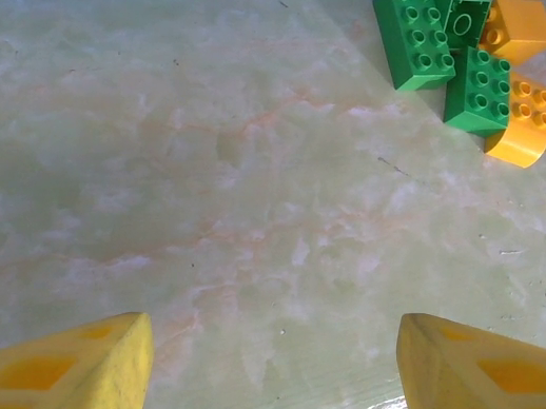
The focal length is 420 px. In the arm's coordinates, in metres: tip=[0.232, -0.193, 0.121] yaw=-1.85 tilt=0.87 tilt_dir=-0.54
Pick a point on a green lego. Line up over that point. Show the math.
Green lego: at (421, 62)
Where the gripper would land: (207, 311)
Error right in the picture ≈ 0.112 m
Error up in the picture ≈ 0.139 m
Picture right, in the arm's axes = (cos(yaw), sin(yaw)) = (cos(-1.85), sin(-1.85)) = (-0.276, -0.961)
Picture up, in the arm's axes = (-sin(yaw), cos(yaw)) = (0.961, -0.276)
Move = error right × picture right + error up × picture up = 0.112 × (-0.276, -0.961) + 0.139 × (0.961, -0.276) = (0.103, -0.146) m
New position = tip + move = (0.232, -0.193) + (0.103, -0.146) = (0.335, -0.339) m
Distance to move = √(0.103² + (-0.146)²) = 0.179 m
Lined up already (within 0.02 m)? 0.179 ≥ 0.02, so no
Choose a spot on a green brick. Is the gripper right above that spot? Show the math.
Green brick: at (463, 15)
Where the gripper would land: (207, 311)
Error right in the picture ≈ 0.146 m
Error up in the picture ≈ 0.180 m
Picture right, in the arm's axes = (cos(yaw), sin(yaw)) = (cos(-1.85), sin(-1.85)) = (-0.276, -0.961)
Picture up, in the arm's axes = (-sin(yaw), cos(yaw)) = (0.961, -0.276)
Move = error right × picture right + error up × picture up = 0.146 × (-0.276, -0.961) + 0.180 × (0.961, -0.276) = (0.133, -0.190) m
New position = tip + move = (0.232, -0.193) + (0.133, -0.190) = (0.365, -0.383) m
Distance to move = √(0.133² + (-0.190)²) = 0.232 m
Lined up (within 0.02 m)? 0.232 ≥ 0.02, so no
